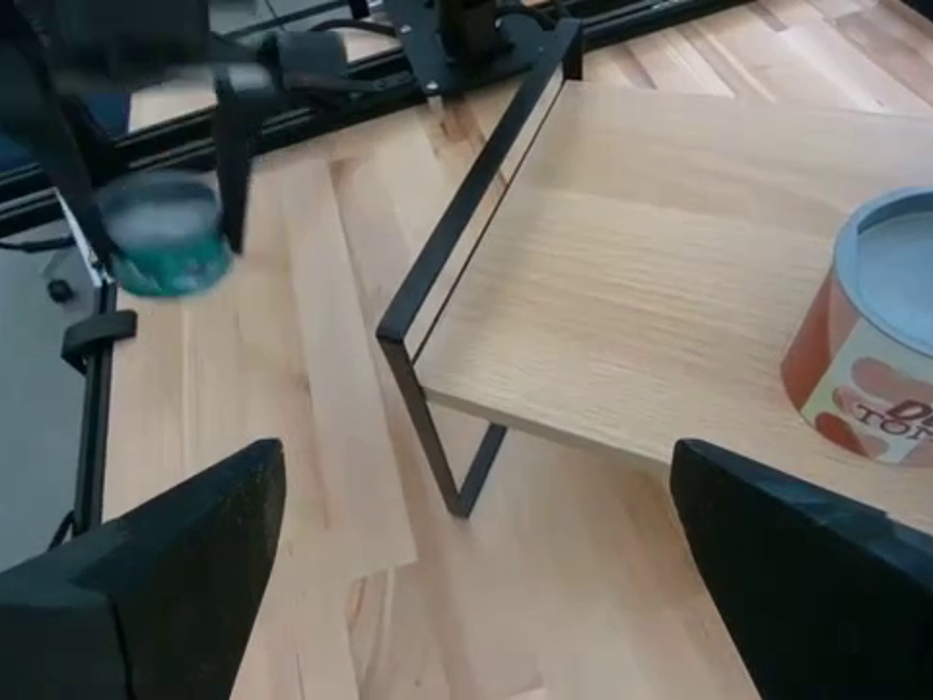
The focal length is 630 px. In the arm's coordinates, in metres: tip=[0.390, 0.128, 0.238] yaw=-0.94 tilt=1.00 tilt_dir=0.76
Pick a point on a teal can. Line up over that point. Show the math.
Teal can: at (172, 245)
Going straight down, the gripper lands at: (555, 683)
Error right in the picture ≈ -0.151 m
Error up in the picture ≈ 0.166 m
Picture right, in the arm's axes = (cos(yaw), sin(yaw)) = (cos(-0.94), sin(-0.94)) = (0.590, -0.808)
Picture up, in the arm's axes = (-sin(yaw), cos(yaw)) = (0.808, 0.590)
Move = error right * picture right + error up * picture up = -0.151 * (0.590, -0.808) + 0.166 * (0.808, 0.590) = (0.045, 0.220) m
Goal = tip + move = (0.390, 0.128) + (0.045, 0.220) = (0.435, 0.348) m
Length of the move = sqrt(0.045^2 + 0.220^2) = 0.225 m
Lined up before moving (within 0.02 m)? 0.225 >= 0.02, so no
